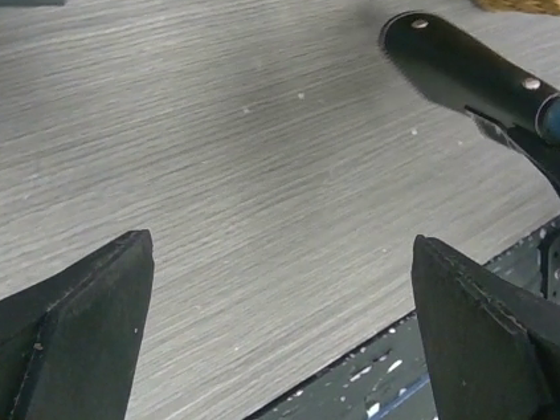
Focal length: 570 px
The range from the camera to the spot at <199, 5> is twenty-five centimetres.
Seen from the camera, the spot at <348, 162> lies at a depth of thirty-three centimetres.
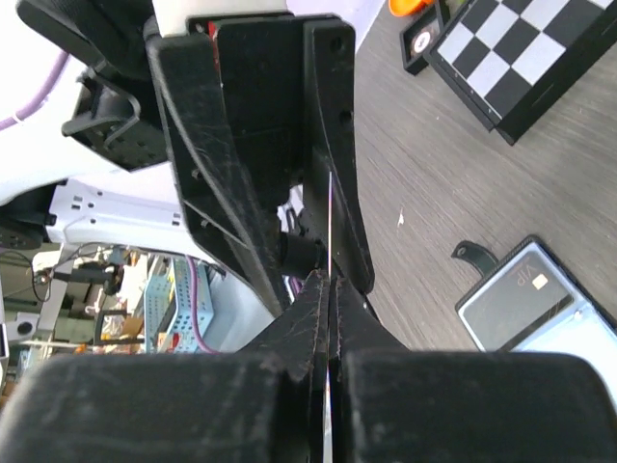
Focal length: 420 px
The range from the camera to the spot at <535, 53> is thirty-five centimetres.
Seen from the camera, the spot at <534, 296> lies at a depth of thirty-three centimetres.
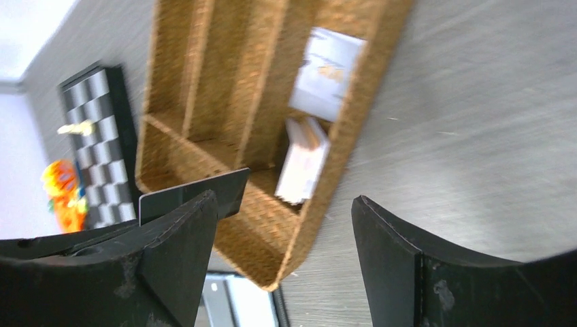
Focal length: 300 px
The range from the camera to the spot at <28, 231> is seventy-two centimetres.
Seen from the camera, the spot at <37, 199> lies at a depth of seventy-five centimetres.
